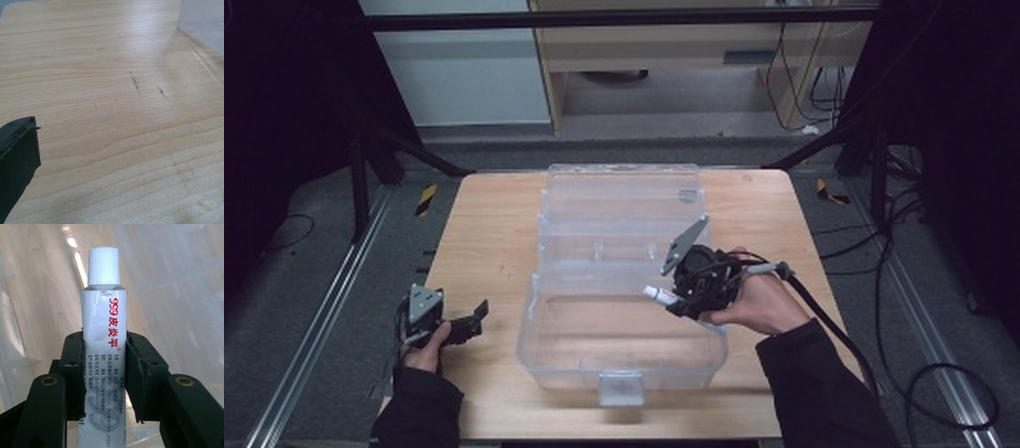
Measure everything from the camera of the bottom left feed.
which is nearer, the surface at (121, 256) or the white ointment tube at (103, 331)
The white ointment tube at (103, 331)

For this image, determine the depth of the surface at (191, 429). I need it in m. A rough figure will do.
0.05 metres

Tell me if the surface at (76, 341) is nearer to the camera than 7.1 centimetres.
No

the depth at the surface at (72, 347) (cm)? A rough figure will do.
9 centimetres

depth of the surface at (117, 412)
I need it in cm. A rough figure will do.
9 centimetres

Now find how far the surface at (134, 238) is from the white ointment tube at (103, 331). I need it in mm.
251 millimetres

